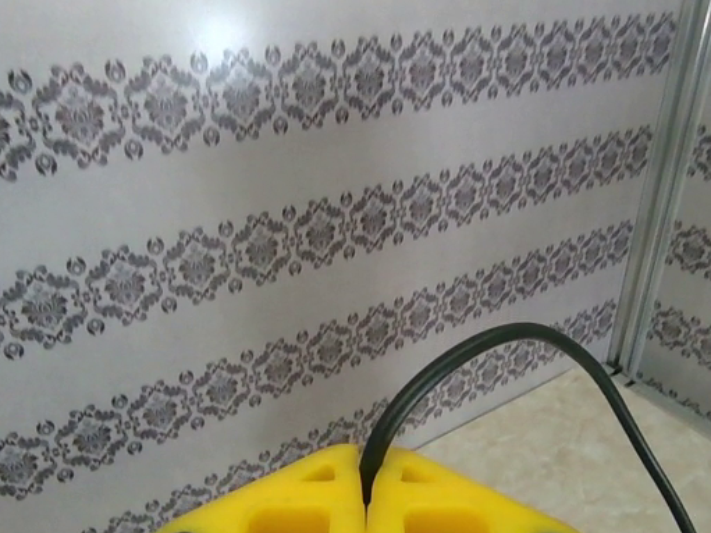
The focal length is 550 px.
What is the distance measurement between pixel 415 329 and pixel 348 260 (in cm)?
14.1

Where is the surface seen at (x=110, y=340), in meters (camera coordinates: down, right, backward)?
(0.061, -0.204, -0.455)

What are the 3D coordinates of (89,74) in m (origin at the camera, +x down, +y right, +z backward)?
(-0.132, -0.183, -0.378)

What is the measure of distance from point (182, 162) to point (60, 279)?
0.422 feet

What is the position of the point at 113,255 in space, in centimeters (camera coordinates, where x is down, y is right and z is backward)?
(-0.9, -19.0, -43.1)

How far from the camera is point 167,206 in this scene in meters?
0.440

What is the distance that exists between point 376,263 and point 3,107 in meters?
0.345

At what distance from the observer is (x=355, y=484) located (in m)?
0.077

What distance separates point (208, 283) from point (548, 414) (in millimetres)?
529

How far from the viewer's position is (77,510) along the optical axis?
496mm

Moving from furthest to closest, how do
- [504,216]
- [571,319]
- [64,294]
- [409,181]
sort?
[571,319]
[504,216]
[409,181]
[64,294]

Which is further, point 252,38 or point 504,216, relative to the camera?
point 504,216

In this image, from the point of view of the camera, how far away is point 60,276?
0.416 metres

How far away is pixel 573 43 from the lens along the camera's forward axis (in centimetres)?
59.8

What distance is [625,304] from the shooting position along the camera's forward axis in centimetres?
84.9

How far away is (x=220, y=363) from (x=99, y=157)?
21.7 cm

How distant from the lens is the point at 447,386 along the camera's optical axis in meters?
0.708

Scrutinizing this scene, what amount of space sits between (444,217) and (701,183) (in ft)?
1.269

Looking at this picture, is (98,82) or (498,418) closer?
(98,82)

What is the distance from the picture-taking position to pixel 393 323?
618 millimetres

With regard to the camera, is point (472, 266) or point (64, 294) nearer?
point (64, 294)

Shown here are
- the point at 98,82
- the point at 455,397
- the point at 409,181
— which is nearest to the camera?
the point at 98,82

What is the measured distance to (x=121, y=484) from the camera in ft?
1.678
